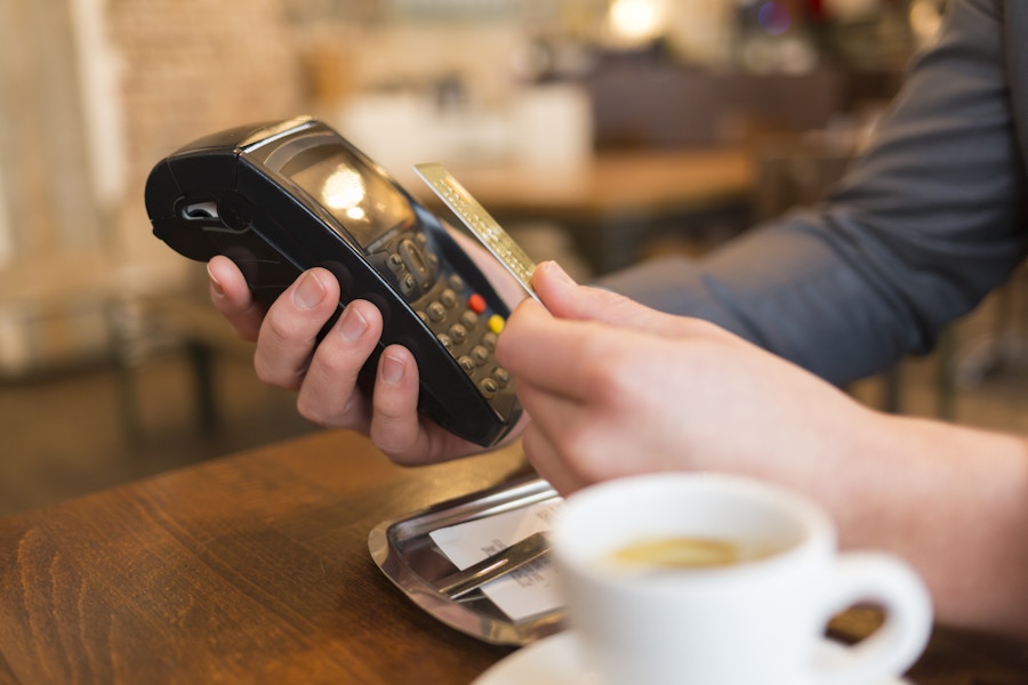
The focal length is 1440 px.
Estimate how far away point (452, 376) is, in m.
0.647
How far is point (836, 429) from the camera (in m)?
0.497
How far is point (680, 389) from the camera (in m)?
0.485
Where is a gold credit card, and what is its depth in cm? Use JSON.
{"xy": [480, 223], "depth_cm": 58.1}
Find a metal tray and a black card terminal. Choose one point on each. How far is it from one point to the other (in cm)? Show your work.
Metal tray: at (434, 565), depth ≈ 56.8 cm
Black card terminal: at (354, 241), depth ≈ 62.9 cm
Gap in the image plane ≈ 13.8 cm
Depth gap = 62.9 - 56.8 = 6.1 cm
Straight-line distance = √(gap in the image plane² + depth gap²) = √(13.8² + 6.1²) = 15.1 cm
